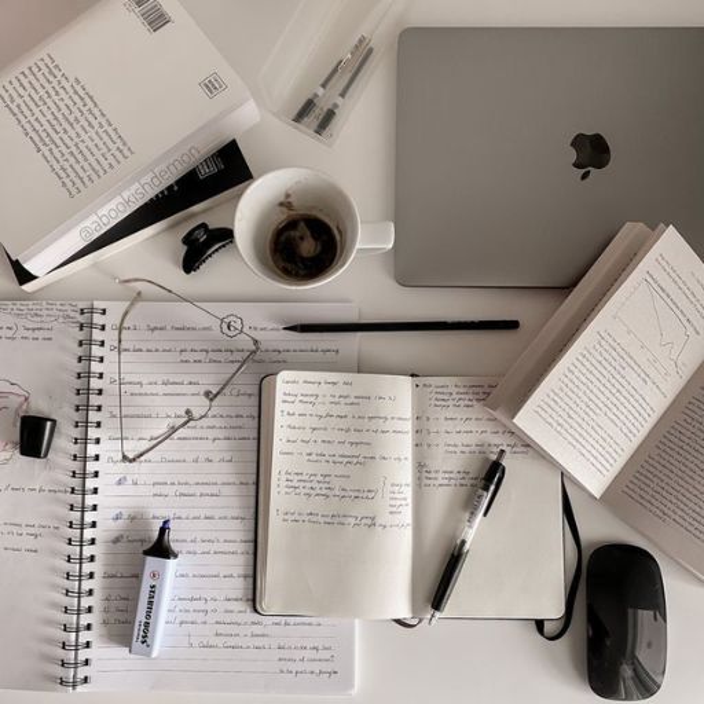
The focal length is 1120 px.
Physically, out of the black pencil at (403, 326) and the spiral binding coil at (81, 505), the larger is the spiral binding coil.
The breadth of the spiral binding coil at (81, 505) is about nineteen millimetres.
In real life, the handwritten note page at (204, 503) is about two hundred eighty-five millimetres long.
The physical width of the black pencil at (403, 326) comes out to six millimetres.
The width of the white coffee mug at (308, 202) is eighty-six millimetres.
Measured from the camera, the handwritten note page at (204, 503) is eight hundred forty-two millimetres away.
